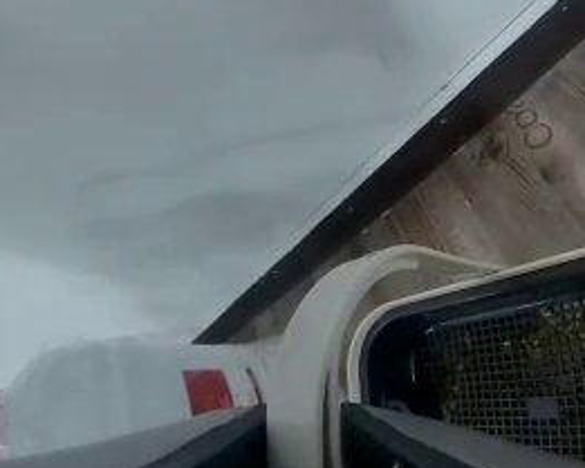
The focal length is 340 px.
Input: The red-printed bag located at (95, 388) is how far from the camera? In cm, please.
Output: Roughly 30.9 centimeters
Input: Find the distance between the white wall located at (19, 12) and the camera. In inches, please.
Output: Roughly 7.4 inches
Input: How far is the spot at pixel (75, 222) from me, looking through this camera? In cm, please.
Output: Roughly 36.8 centimeters
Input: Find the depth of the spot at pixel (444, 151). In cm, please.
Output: Roughly 40.2 centimeters
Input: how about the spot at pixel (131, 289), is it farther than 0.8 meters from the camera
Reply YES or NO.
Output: NO
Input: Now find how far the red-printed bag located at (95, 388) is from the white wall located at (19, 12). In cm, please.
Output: Roughly 35.0 centimeters
